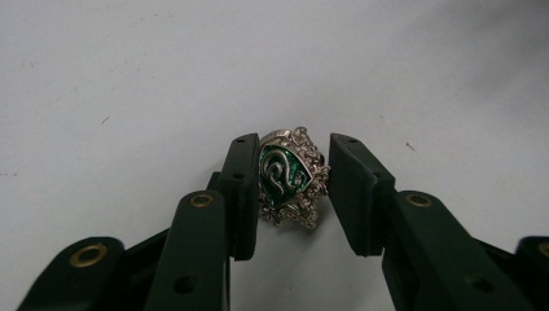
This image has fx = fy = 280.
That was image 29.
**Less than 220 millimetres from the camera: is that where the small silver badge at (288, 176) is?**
yep

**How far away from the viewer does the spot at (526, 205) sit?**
roughly 115 millimetres

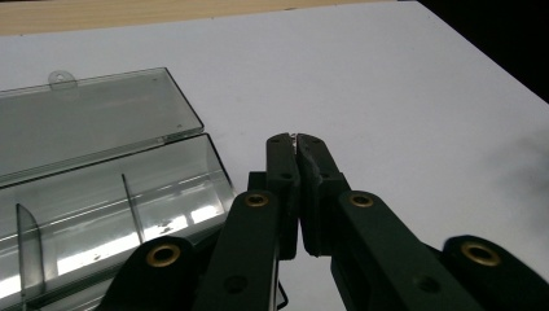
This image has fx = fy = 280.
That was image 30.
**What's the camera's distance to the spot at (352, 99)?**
roughly 319 millimetres

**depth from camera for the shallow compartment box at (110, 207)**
roughly 198 millimetres

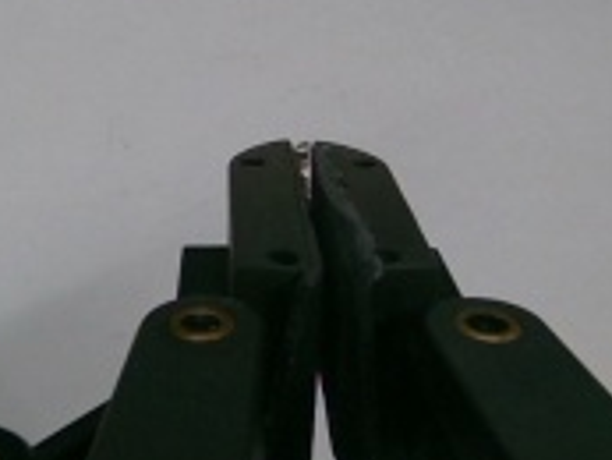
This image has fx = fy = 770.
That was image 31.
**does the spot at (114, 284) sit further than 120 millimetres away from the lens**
yep

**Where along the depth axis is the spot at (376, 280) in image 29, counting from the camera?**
roughly 100 millimetres

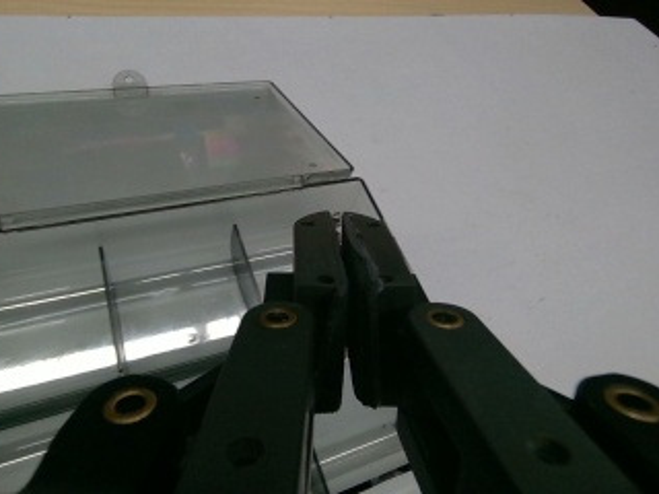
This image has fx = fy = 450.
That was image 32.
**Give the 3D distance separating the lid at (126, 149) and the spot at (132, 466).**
roughly 223 millimetres

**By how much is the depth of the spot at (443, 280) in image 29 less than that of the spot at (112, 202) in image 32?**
125 millimetres

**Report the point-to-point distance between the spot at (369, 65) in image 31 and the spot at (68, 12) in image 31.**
roughly 104 millimetres

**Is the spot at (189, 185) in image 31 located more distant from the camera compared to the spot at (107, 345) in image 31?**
yep

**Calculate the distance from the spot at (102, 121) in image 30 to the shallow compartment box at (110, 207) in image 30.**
roughly 81 millimetres

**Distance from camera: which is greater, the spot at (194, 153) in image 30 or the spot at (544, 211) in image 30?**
the spot at (544, 211) in image 30

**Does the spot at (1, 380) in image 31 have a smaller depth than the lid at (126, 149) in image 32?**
yep

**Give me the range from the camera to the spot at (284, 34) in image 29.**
roughly 156 millimetres

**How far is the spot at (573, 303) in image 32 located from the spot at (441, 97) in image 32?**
roughly 178 millimetres

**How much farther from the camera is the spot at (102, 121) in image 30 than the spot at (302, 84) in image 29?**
95 millimetres

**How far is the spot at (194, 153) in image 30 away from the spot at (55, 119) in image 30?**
roughly 124 millimetres

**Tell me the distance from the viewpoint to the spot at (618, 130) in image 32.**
roughly 391 millimetres

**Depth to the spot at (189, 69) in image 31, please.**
roughly 246 millimetres

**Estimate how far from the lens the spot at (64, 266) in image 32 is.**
roughly 188 millimetres

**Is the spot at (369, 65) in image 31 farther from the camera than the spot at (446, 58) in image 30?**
nope

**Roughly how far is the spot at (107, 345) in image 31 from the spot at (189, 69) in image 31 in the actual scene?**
roughly 99 millimetres

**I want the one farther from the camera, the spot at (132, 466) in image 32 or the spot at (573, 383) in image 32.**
the spot at (573, 383) in image 32

